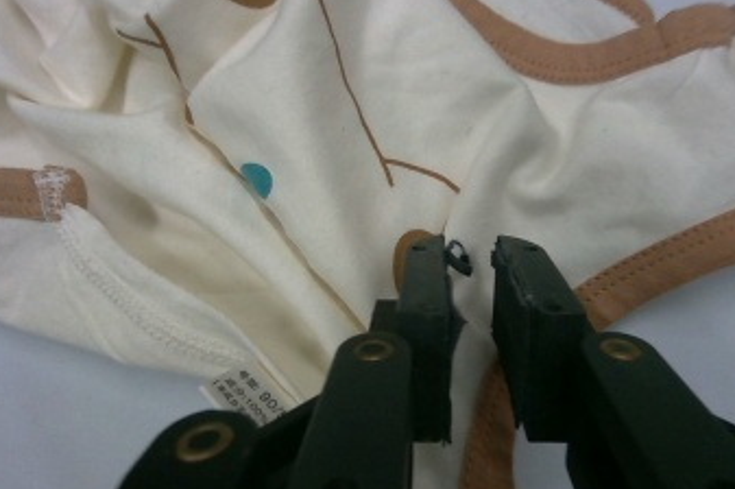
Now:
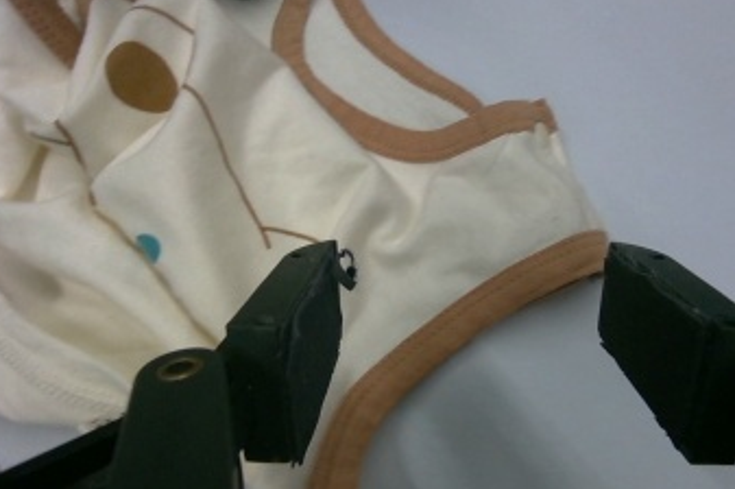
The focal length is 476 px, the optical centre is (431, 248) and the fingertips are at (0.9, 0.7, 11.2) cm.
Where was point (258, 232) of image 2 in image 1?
[379, 165]
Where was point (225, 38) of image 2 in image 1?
out of view
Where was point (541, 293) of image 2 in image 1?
out of view
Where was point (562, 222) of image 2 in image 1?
out of view
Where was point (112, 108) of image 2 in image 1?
out of view
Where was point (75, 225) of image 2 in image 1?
[172, 146]
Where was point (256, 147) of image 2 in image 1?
[375, 56]
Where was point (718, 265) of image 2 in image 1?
out of view
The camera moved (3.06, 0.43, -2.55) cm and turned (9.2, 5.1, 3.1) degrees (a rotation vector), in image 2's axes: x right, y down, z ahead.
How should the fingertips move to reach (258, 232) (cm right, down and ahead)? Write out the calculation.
Same point in image 1: (379, 165)
Lens distortion: small
Without the rotation = (379, 165) rotated by (-9.2, -5.1, -3.1) degrees = (334, 246)
Shift in x = 334 - 258 = 76 px
Pixels from centre = 334 - 431 = -97 px
Depth = (focal length × move right - pixels from centre × move ahead) / shift = (476 × 3.06 - (-97) × (-2.55)) / 76 = (1456.56 - 247.35) / 76 = 1209.21 / 76 = 15.9 cm
Right of the camera = (x - centre x) × depth / focal length = (258 - 431) × 15.9 / 476 = -5.8 cm
Down from the camera = (y - centre y) × depth / focal length = (232 - 248) × 15.9 / 476 = -0.5 cm
Offset = (right, down, depth) - fingertips = (-5.8, -0.5, 15.9) - (0.9, 0.7, 11.2) = (-6.7, -1.2, 4.7) cm
Would the fingertips close on that exact spot? no
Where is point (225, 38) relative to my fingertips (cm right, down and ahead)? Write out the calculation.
Same point in image 1: out of view, so can't triangulate
Depth ≈ 15.9 cm
Right of the camera = (x - centre x) × depth / focal length = (225 - 431) × 15.9 / 476 = -6.9 cm
Down from the camera = (y - centre y) × depth / focal length = (38 - 248) × 15.9 / 476 = -7.0 cm
Offset = (right, down, depth) - fingertips = (-6.9, -7.0, 15.9) - (0.9, 0.7, 11.2) = (-7.8, -7.7, 4.7) cm
Would the fingertips close on that exact spot? no
